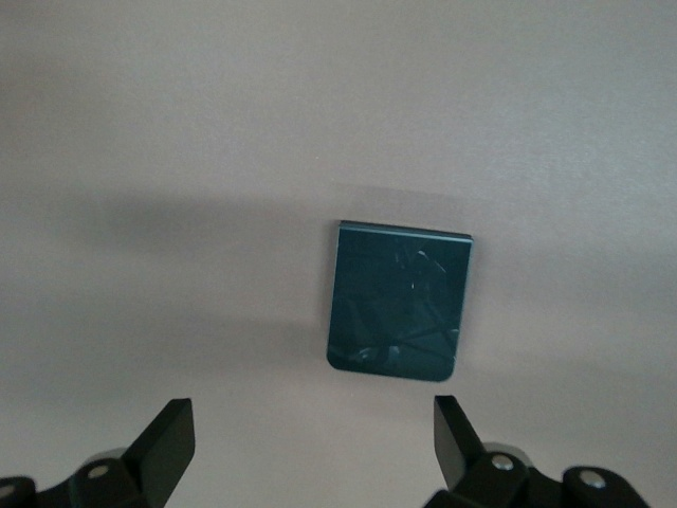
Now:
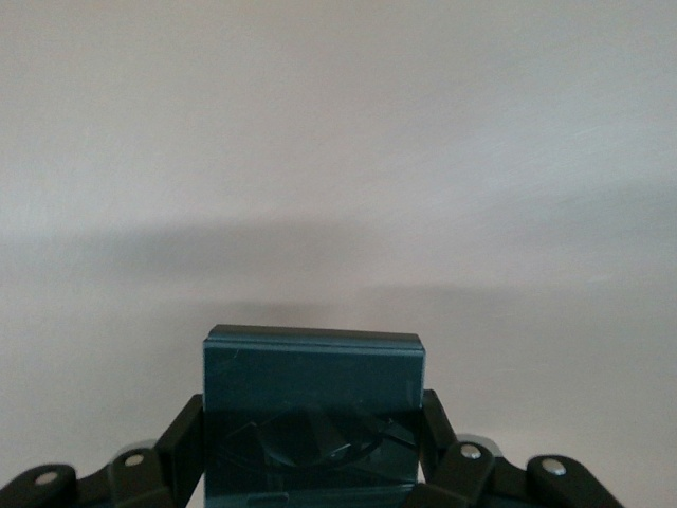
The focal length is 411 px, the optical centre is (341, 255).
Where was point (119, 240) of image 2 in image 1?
[388, 23]
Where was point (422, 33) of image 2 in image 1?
out of view
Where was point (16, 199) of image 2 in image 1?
out of view
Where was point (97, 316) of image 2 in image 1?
[340, 108]
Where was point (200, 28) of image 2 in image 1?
out of view
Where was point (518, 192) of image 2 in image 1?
out of view
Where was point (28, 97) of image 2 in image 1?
out of view
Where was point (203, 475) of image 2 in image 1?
on the gripper
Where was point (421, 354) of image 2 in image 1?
moved
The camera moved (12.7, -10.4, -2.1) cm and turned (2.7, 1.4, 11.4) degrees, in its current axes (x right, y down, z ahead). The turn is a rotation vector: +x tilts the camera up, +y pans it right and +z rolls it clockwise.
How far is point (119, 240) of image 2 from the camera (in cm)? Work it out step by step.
Same point in image 1: (388, 23)
Lens distortion: small
Corrected for the turn = (388, 23) rotated by (-2.7, -1.4, -11.4) degrees = (333, 44)
Disparity in x = 333 - 119 = 214 px
Pixels from centre = 333 - 341 = -8 px
Depth = (focal length * move right - pixels from centre * move ahead) / disparity = (411 * 12.7 - (-8) * (-2.1)) / 214 = (5219.7 - 16.8) / 214 = 5202.9 / 214 = 24.3 cm
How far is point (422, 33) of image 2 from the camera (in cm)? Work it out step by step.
Same point in image 1: out of view, so can't triangulate
Depth ≈ 21.8 cm
